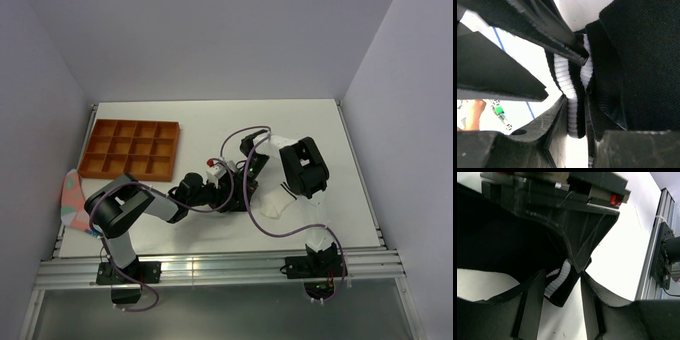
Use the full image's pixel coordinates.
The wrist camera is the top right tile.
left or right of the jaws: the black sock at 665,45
right

